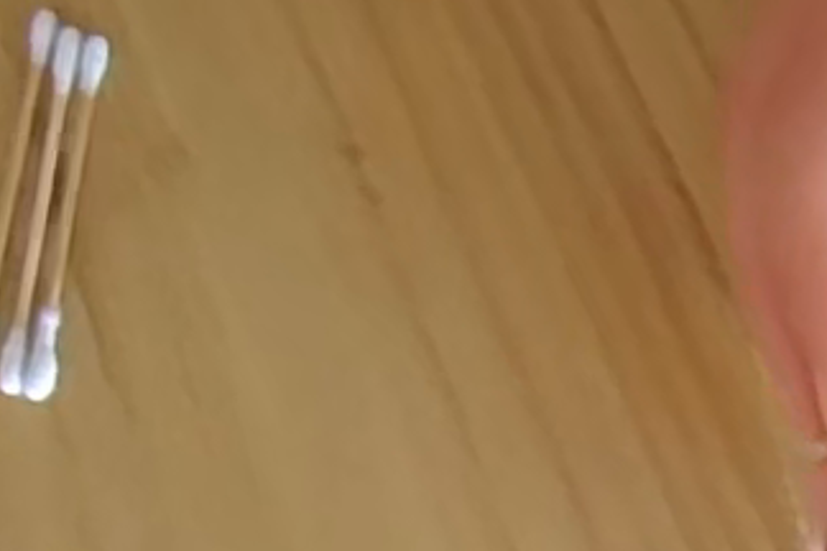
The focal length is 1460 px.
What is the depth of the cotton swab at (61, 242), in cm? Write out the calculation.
Edge pixels: (96, 35), (38, 403)
Physical size ≈ 7.3 cm
Size in pixels = sqrt((96 - 38)^2 + (403 - 35)^2) = 373 px
Depth = focal length * physical size / size in pixels = 1460 * 7.3 / 373 = 28.6 cm
